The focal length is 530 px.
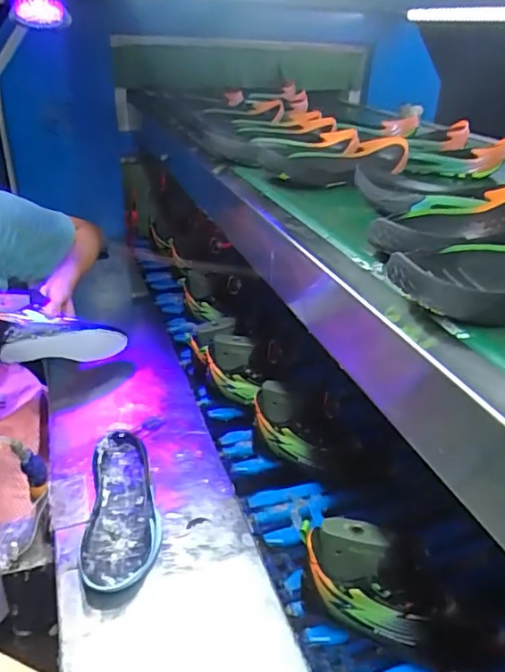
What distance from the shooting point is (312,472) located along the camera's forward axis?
846 mm

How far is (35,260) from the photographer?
1.088m

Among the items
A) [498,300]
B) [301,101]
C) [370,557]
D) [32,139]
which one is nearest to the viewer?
[498,300]

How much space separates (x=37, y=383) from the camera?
1.127m

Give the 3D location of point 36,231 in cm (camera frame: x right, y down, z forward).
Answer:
(-41.9, -20.2, 104.1)

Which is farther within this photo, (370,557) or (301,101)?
(301,101)

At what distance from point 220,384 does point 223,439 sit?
10.6 centimetres

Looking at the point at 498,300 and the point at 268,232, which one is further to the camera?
the point at 268,232

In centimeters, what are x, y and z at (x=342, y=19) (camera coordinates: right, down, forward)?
(26.5, -93.0, 152.9)

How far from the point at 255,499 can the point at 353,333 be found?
430 mm

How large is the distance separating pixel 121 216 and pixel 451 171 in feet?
3.635

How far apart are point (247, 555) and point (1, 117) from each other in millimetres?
1430

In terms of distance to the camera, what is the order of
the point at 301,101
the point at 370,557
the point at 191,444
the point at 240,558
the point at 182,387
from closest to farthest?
the point at 370,557, the point at 240,558, the point at 191,444, the point at 182,387, the point at 301,101

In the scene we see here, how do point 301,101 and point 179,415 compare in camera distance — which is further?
point 301,101

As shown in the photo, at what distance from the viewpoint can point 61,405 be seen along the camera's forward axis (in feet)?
3.012

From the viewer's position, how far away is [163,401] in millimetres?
957

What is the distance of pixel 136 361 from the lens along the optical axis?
1.051 metres

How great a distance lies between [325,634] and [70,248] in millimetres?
850

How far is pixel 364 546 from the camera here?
0.594 metres

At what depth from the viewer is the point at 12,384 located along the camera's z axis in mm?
1082

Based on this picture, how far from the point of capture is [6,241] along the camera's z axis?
3.287ft

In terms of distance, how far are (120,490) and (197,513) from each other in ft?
0.370

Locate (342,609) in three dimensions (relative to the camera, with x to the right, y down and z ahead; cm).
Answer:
(10.3, 30.9, 61.1)
